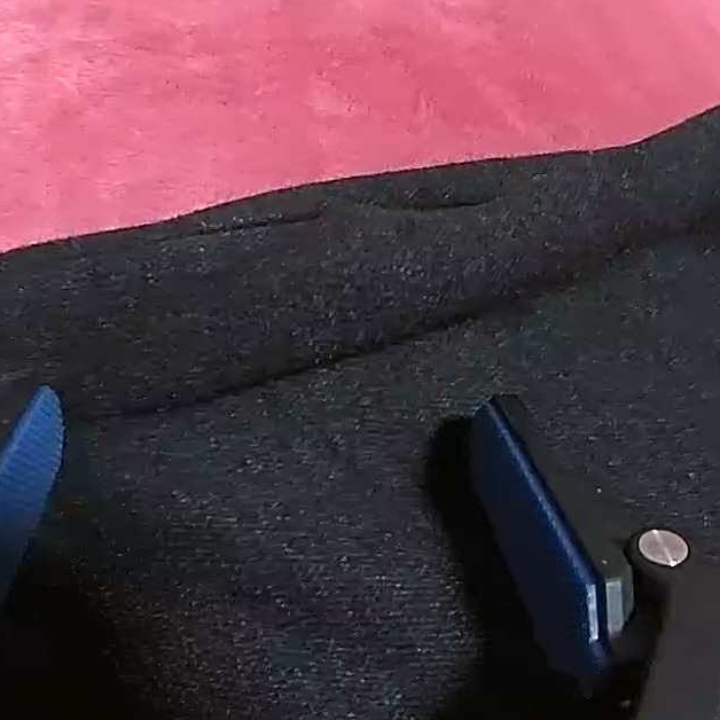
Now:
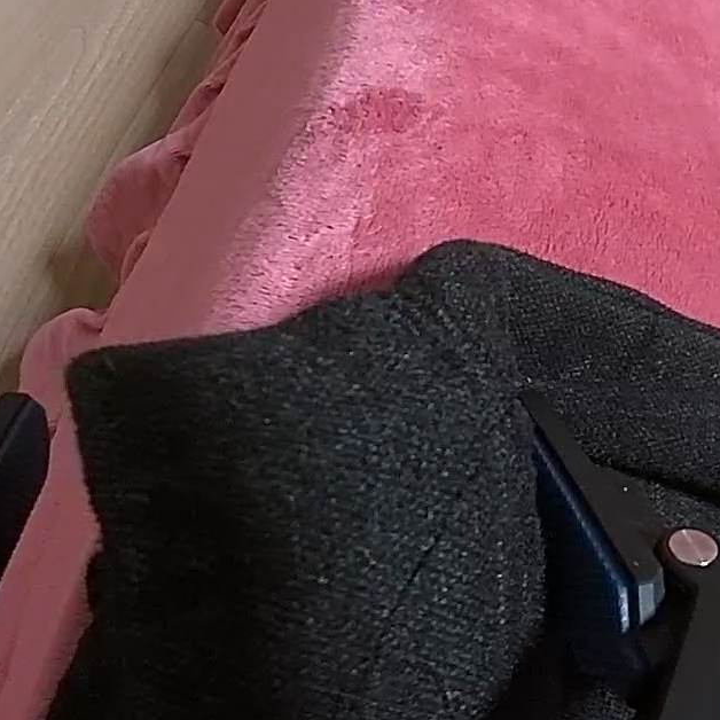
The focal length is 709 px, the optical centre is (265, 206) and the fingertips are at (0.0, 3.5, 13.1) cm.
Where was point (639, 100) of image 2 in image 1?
out of view
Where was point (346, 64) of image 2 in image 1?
out of view
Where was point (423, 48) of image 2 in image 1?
out of view
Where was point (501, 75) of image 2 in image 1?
[17, 21]
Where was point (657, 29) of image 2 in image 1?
out of view
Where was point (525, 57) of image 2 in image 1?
out of view
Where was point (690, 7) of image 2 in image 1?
out of view
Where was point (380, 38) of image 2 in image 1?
out of view
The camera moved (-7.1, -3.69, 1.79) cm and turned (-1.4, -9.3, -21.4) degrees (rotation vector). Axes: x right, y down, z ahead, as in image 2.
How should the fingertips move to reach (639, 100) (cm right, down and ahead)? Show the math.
Same point in image 1: out of view, so can't triangulate
Estimated depth ≈ 17.7 cm
Right of the camera ≈ 10.5 cm
Down from the camera ≈ -3.0 cm
Offset = (right, down, depth) − fingertips = (10.5, -3.0, 17.7) − (0.0, 3.5, 13.1) = (10.5, -6.5, 4.6) cm
Between the fingers? no
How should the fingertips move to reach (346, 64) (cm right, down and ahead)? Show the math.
Same point in image 1: out of view, so can't triangulate
Estimated depth ≈ 16.5 cm
Right of the camera = (x − centre x) × depth / focal length = (346 − 265) × 16.5 / 709 = 1.9 cm
Down from the camera = (y − centre y) × depth / focal length = (64 − 206) × 16.5 / 709 = -3.3 cm
Offset = (right, down, depth) − fingertips = (1.9, -3.3, 16.5) − (0.0, 3.5, 13.1) = (1.9, -6.8, 3.4) cm
Between the fingers? no
